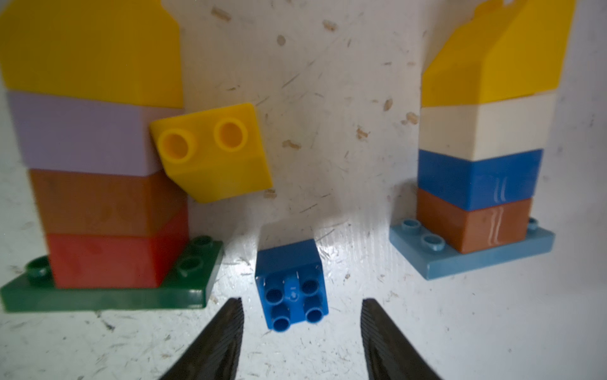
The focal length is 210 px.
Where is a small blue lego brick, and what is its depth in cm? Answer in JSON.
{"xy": [289, 279], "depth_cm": 8.7}
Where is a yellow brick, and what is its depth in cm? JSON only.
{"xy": [209, 147], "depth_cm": 6.7}
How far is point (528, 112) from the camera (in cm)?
7.6
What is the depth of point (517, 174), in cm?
8.3
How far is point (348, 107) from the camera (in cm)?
9.6
